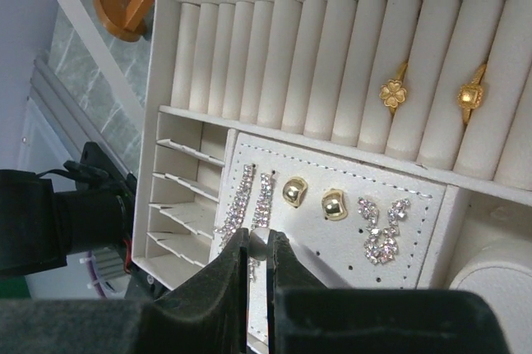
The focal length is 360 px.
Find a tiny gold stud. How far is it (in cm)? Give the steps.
Pixel: (332, 200)
Edge pixels: (330, 190), (337, 220)
Apparent size = sqrt((337 - 330)**2 + (220 - 190)**2) = 31 px
Physical size ~ 1.3 cm
Depth = focal length * physical size / apparent size = 360 * 1.3 / 31 = 15.1 cm
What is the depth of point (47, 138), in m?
0.50
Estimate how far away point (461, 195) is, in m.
0.12
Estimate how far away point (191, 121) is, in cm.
21.8
